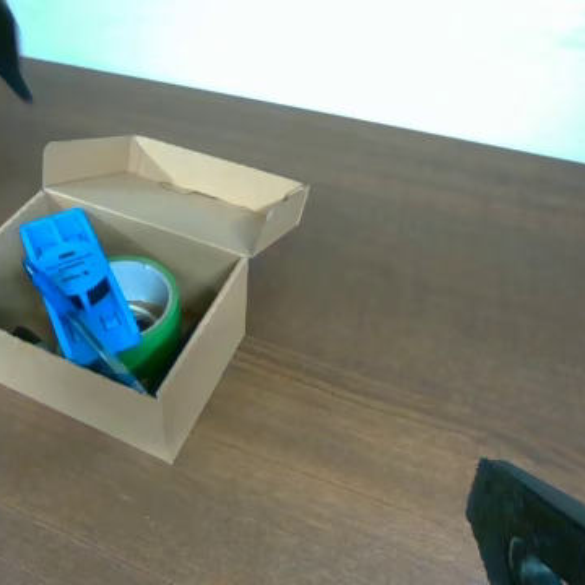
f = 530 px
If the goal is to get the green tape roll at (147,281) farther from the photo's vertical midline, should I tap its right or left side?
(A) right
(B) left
A
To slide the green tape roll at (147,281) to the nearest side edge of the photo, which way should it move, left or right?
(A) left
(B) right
A
